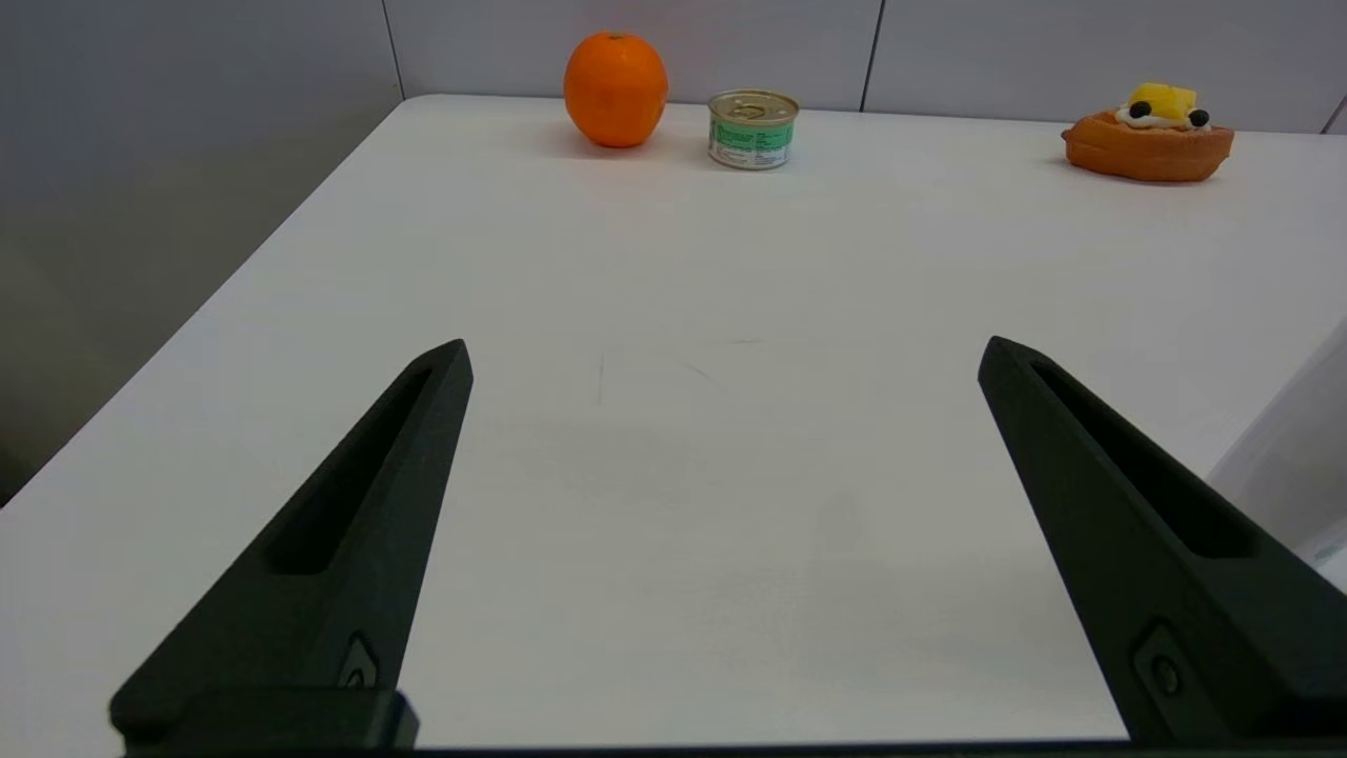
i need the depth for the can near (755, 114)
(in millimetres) about 478 millimetres
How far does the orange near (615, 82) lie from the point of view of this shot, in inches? about 18.3 inches
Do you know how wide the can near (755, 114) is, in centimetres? about 5.9 centimetres
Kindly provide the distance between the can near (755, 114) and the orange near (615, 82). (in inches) about 3.9 inches
